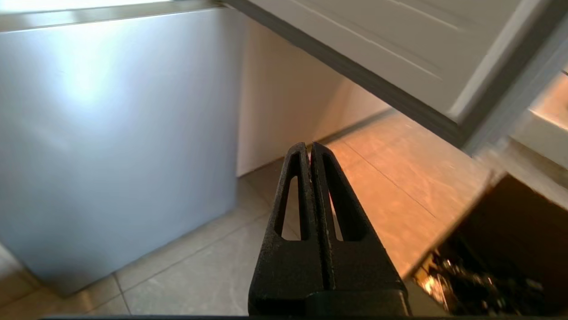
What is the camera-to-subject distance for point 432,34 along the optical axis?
0.323m

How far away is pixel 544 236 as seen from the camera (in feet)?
3.011

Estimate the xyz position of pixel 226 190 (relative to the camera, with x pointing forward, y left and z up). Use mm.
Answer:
(1054, 211, -111)

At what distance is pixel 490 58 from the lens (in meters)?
0.292

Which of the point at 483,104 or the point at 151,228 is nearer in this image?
the point at 483,104

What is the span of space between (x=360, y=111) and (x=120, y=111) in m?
1.170

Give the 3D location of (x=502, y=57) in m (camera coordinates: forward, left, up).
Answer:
(0.285, -0.216, 0.102)

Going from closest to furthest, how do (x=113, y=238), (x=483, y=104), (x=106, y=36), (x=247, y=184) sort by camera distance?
(x=483, y=104) < (x=106, y=36) < (x=113, y=238) < (x=247, y=184)

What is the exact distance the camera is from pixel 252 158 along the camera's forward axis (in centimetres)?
114.9

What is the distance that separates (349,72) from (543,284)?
1101 millimetres

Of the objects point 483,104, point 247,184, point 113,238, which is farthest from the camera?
point 247,184

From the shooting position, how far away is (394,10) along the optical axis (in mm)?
341

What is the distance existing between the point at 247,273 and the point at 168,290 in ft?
0.864

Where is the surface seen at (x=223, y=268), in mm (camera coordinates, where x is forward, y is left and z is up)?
(1024, 217, -387)

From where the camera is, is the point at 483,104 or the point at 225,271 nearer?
the point at 483,104

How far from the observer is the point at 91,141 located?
0.617 metres

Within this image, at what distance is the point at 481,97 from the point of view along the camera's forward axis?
1.036 ft

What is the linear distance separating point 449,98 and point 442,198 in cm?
127.3

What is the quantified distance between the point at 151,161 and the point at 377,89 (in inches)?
23.65

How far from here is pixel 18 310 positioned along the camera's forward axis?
857 mm

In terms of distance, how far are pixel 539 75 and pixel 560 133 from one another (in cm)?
11.7

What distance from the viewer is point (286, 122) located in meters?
1.140

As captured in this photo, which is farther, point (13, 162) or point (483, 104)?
point (13, 162)
